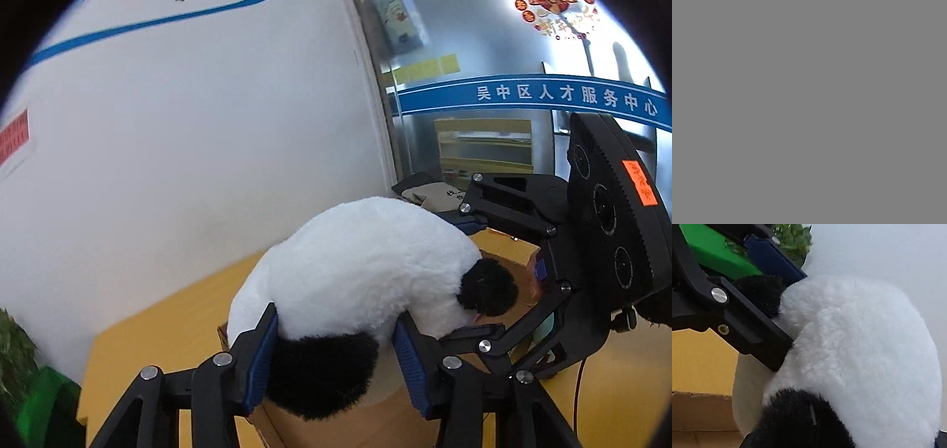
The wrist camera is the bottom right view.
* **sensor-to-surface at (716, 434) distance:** 30.1 cm
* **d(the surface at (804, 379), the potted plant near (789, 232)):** 115.3 cm
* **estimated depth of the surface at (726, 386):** 41.9 cm
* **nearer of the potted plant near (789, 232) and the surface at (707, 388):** the surface at (707, 388)
